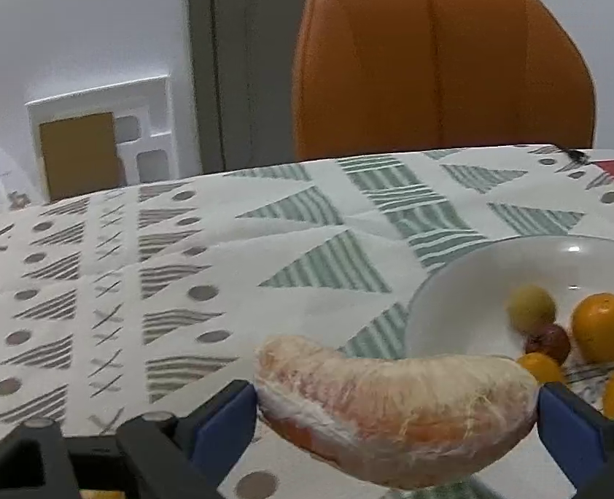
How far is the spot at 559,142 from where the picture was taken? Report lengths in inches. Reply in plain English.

In camera coordinates, the spot at 559,142 has a depth of 29.1 inches.

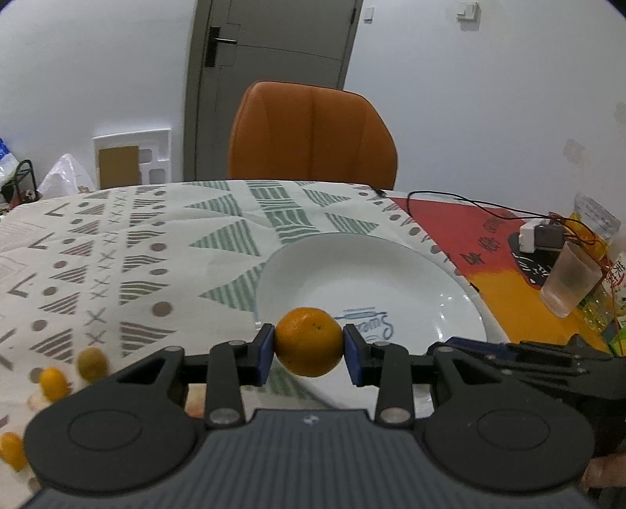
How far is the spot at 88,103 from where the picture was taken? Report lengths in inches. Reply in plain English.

In camera coordinates, the spot at 88,103 has a depth of 39.9 inches.

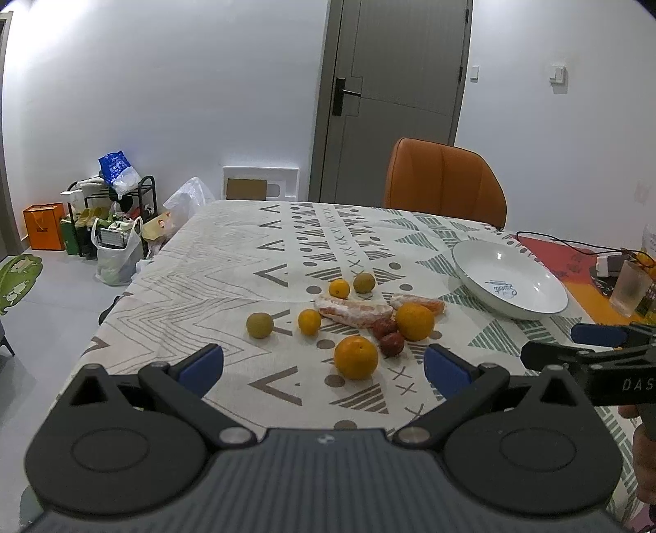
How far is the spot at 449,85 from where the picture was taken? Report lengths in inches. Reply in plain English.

In camera coordinates, the spot at 449,85 has a depth of 59.4 inches.

